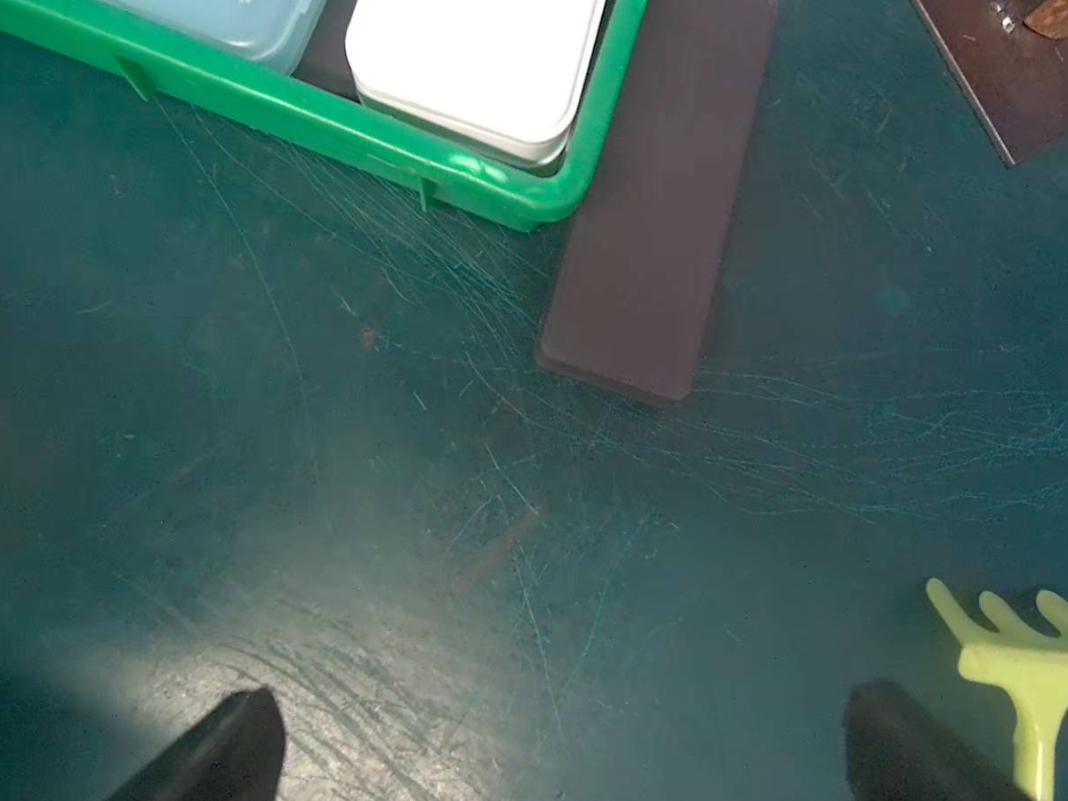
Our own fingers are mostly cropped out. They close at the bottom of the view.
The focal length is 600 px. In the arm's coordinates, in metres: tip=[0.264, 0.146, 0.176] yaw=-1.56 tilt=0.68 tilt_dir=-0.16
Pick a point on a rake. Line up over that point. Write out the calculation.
Rake: at (1032, 667)
Where the gripper would land: (500, 607)
Error right in the picture: about 0.222 m
Error up in the picture: about -0.021 m
Picture right, in the arm's axes = (cos(yaw), sin(yaw)) = (cos(-1.56), sin(-1.56)) = (0.011, -1.000)
Picture up, in the arm's axes = (-sin(yaw), cos(yaw)) = (1.000, 0.011)
Move = error right * picture right + error up * picture up = 0.222 * (0.011, -1.000) + (-0.021) * (1.000, 0.011) = (-0.019, -0.222) m
Target = tip + move = (0.264, 0.146) + (-0.019, -0.222) = (0.245, -0.076) m
Length of the move = sqrt((-0.019)^2 + (-0.222)^2) = 0.223 m
Lined up already (within 0.02 m)? 0.223 >= 0.02, so no
